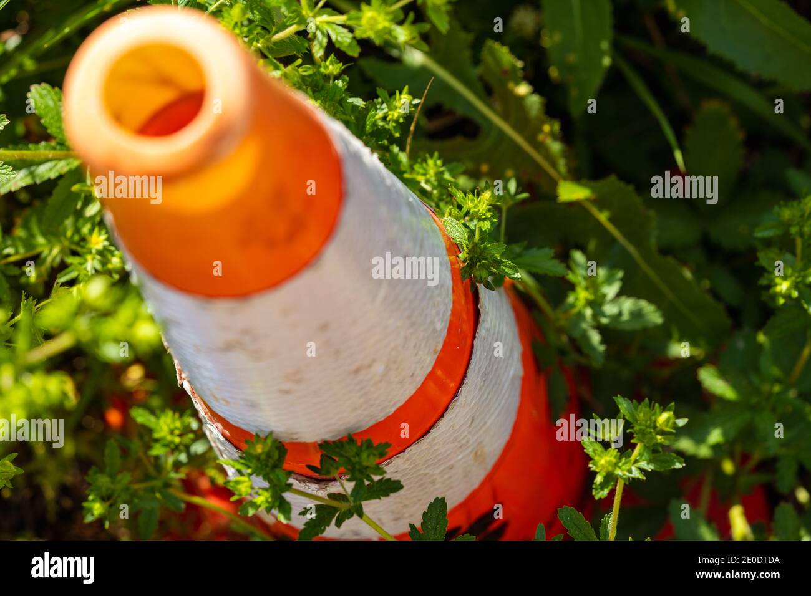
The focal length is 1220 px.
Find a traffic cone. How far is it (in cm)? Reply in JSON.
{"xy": [311, 283], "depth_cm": 50.5}
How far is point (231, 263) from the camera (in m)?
0.487
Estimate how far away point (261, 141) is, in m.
0.470
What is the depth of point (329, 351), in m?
0.541
